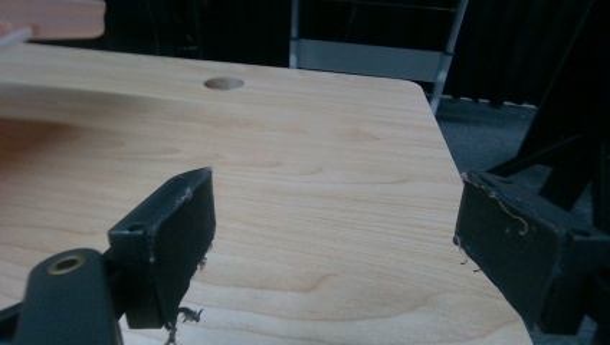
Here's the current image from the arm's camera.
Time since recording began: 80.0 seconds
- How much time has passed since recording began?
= 80.0 seconds have passed since recording began.
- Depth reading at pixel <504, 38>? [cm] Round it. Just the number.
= 167
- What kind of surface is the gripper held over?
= A light wood-grain tabletop
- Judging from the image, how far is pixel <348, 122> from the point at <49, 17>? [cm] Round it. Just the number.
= 25
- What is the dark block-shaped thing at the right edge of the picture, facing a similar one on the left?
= A gripper jaw
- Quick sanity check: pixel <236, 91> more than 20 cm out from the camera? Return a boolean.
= true
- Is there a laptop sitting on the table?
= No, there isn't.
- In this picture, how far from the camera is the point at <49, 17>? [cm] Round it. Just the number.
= 22
